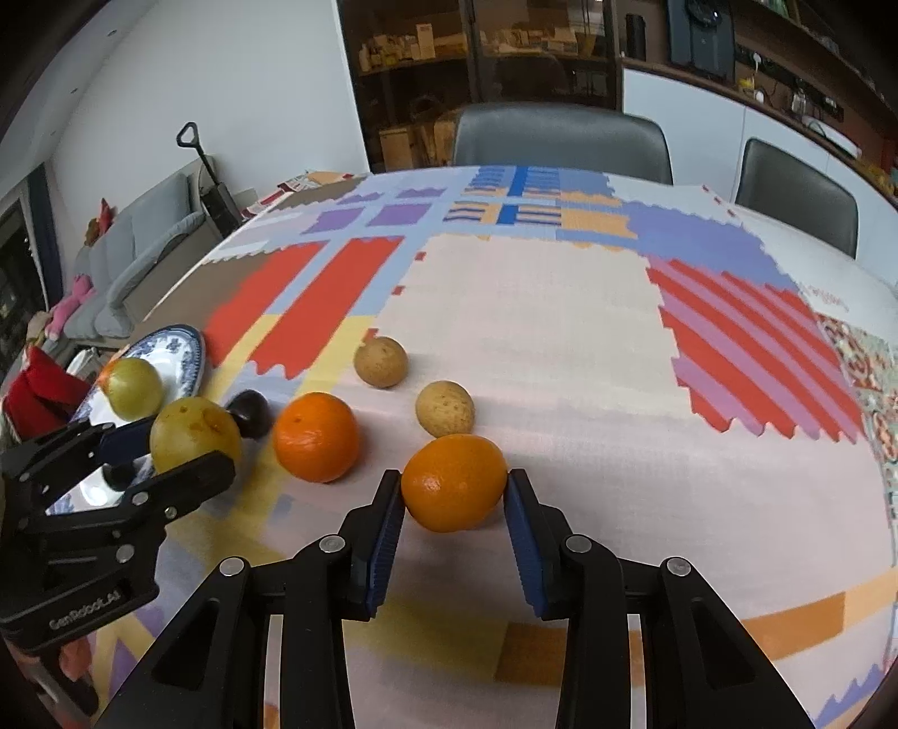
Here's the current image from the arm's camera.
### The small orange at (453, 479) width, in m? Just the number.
0.036

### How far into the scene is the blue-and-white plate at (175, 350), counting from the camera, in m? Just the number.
0.222

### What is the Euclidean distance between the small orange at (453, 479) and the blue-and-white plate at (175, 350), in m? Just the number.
0.271

